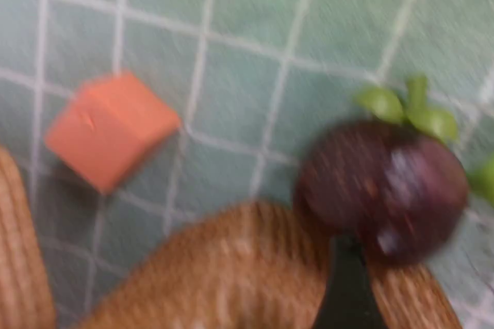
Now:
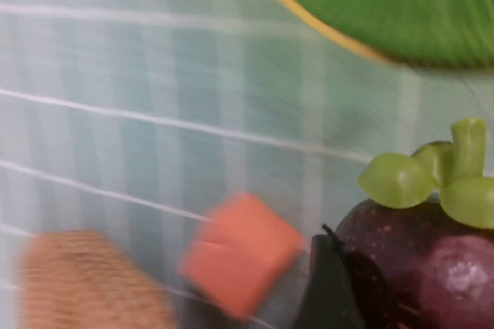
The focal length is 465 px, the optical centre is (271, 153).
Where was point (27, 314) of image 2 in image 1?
out of view
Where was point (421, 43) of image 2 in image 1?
out of view
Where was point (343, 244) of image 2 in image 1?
on the gripper
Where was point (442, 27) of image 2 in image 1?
out of view
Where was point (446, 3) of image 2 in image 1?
out of view
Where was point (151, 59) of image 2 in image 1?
out of view
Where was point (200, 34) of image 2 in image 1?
out of view
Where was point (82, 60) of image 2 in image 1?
out of view
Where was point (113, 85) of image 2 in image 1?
out of view
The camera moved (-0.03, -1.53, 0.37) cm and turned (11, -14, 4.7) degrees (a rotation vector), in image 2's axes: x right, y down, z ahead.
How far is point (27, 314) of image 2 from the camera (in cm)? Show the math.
Same point in image 1: out of view, so can't triangulate
Depth by eye ≈ 26.6 cm
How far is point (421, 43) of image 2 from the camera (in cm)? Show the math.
Same point in image 1: out of view, so can't triangulate
Depth by eye ≈ 17.1 cm
